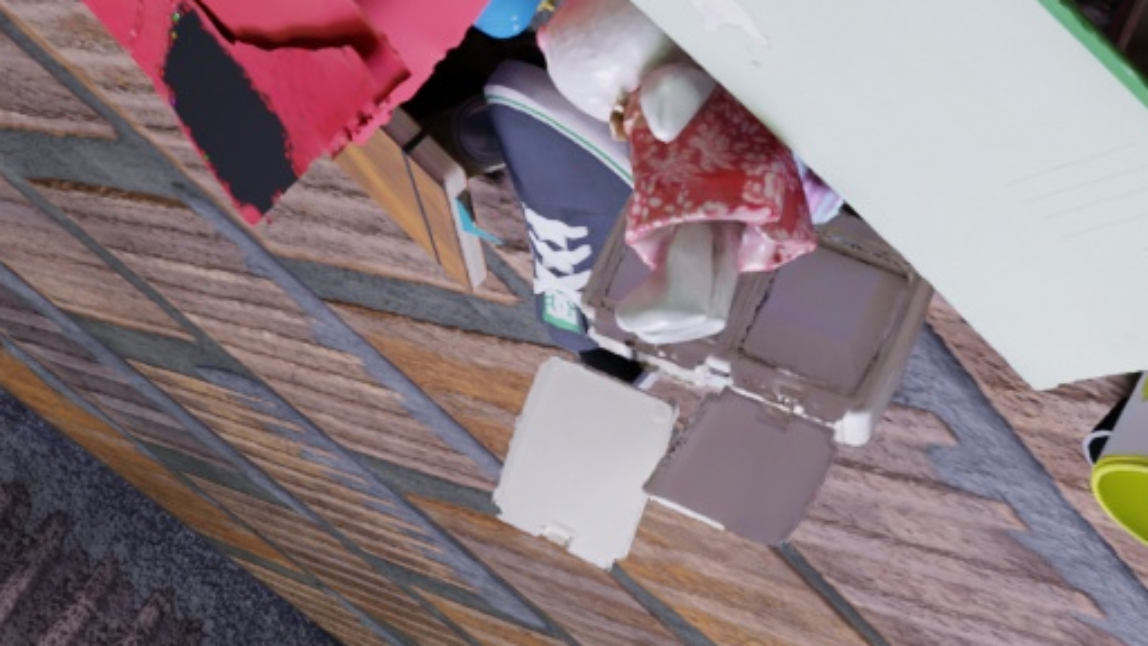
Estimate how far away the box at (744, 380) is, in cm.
88.0
